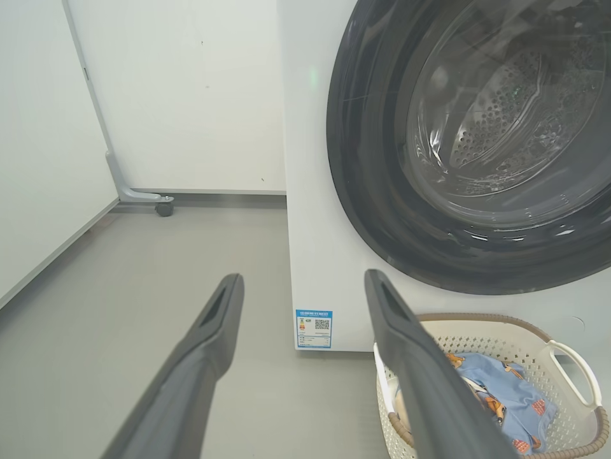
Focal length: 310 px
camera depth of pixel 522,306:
520 mm
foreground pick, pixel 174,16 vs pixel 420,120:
Pixel 420,120
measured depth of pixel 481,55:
370 mm
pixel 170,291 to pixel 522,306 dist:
747 mm
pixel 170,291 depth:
772 mm
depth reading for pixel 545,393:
470 mm
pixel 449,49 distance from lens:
356 mm
